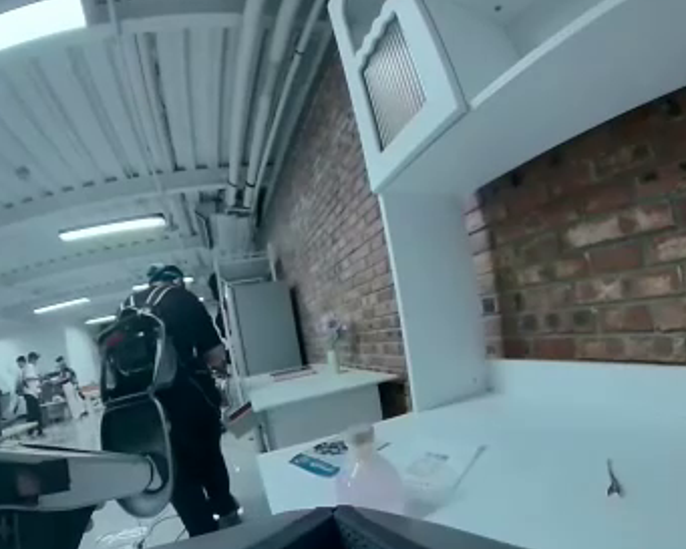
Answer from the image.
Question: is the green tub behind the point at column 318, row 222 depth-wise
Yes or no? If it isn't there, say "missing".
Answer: missing

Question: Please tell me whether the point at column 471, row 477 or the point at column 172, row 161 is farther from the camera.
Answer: The point at column 172, row 161

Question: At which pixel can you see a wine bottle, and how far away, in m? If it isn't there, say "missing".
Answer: missing

